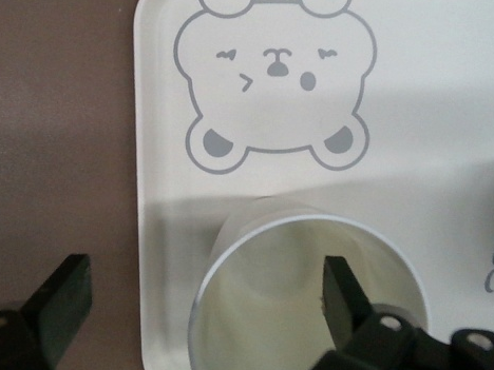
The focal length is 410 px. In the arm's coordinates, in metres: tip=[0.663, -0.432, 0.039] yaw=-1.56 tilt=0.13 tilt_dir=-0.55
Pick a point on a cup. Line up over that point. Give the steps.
Cup: pixel (255, 319)
Going straight down, the gripper lands at: (206, 279)
Offset right in the image ≈ 0.024 m
Offset up in the image ≈ -0.034 m
Image right, in the arm's axes = (cos(yaw), sin(yaw)) = (cos(-1.56), sin(-1.56)) = (0.011, -1.000)
Image up, in the arm's axes = (-sin(yaw), cos(yaw)) = (1.000, 0.011)
Move = offset right × image right + offset up × image up = 0.024 × (0.011, -1.000) + (-0.034) × (1.000, 0.011) = (-0.034, -0.024) m
New position = tip + move = (0.663, -0.432) + (-0.034, -0.024) = (0.629, -0.456) m
Length of the move = √((-0.034)² + (-0.024)²) = 0.042 m
Lined up before moving (within 0.02 m)? 0.042 ≥ 0.02, so no
